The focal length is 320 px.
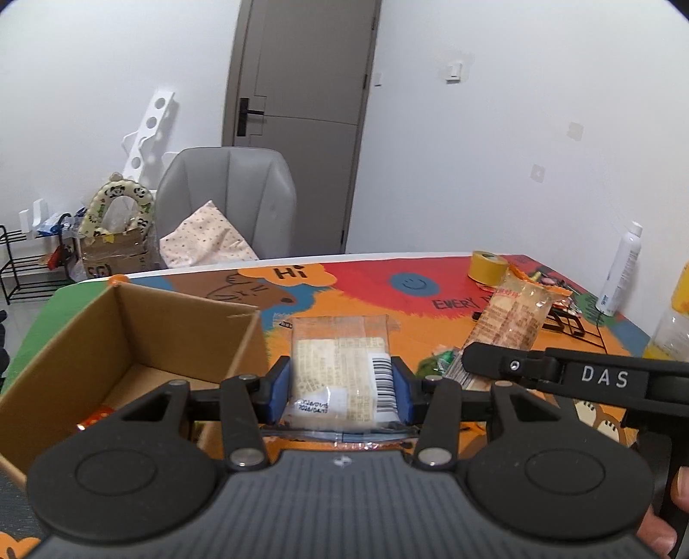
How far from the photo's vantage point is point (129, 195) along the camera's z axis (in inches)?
49.53

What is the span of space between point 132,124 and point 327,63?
3.970 feet

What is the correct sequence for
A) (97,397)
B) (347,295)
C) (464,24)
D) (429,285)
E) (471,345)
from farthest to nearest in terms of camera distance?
1. (464,24)
2. (429,285)
3. (347,295)
4. (97,397)
5. (471,345)

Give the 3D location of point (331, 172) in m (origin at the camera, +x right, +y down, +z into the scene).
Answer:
(-0.063, -0.749, 1.995)

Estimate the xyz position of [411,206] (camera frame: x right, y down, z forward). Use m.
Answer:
(0.345, -0.402, 1.536)

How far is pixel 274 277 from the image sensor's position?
52.8 centimetres

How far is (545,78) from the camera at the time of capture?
71.7cm

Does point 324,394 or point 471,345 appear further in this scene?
point 471,345

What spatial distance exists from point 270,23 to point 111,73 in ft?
3.157

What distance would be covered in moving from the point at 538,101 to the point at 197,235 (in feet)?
3.921

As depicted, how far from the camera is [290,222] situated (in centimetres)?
99.9

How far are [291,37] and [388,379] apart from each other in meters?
2.034

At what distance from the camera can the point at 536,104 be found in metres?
0.784

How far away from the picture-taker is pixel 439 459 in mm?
59

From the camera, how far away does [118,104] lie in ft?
4.101

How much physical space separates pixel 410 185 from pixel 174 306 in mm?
1448

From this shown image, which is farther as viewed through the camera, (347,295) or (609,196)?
(609,196)

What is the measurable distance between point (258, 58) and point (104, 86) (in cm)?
92.3

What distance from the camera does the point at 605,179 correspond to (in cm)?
62.4

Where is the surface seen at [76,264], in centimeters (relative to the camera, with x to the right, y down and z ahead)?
(-164.6, -14.2, 148.4)

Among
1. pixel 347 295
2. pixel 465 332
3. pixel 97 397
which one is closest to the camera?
pixel 97 397

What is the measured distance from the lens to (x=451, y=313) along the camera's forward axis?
497 mm

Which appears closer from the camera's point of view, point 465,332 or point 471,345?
point 471,345
